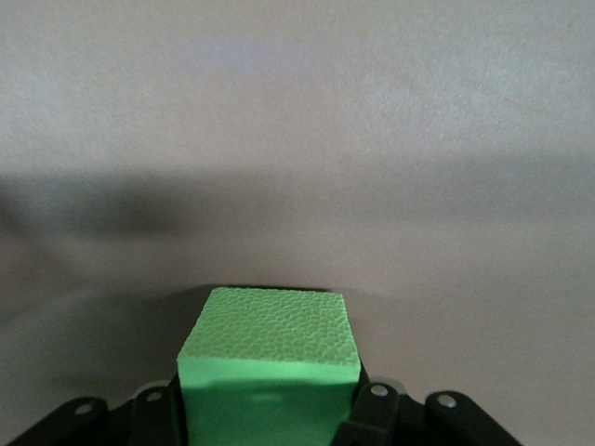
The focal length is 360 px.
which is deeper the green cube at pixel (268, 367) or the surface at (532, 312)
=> That's the surface at (532, 312).
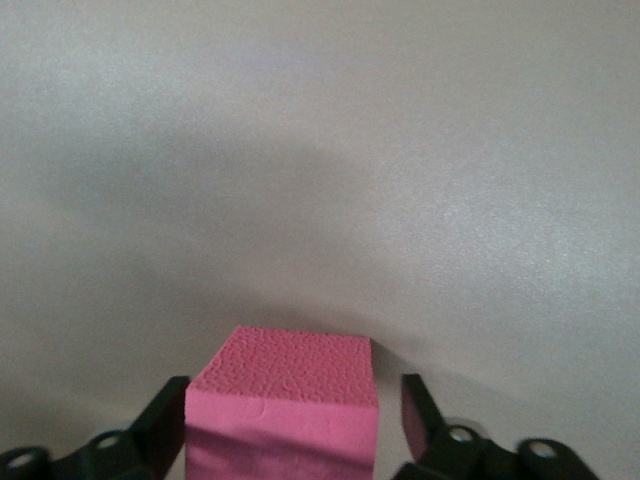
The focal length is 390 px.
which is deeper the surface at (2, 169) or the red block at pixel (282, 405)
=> That's the surface at (2, 169).
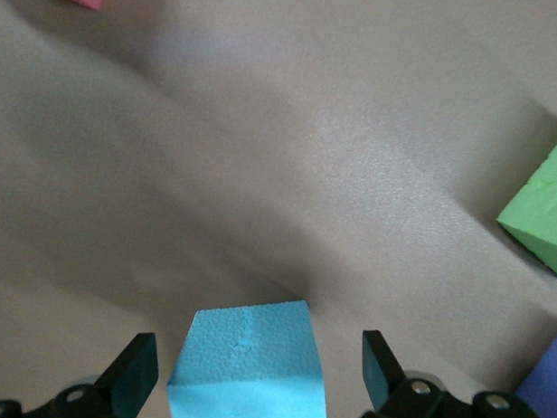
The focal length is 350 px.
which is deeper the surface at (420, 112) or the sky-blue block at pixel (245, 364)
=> That's the surface at (420, 112).
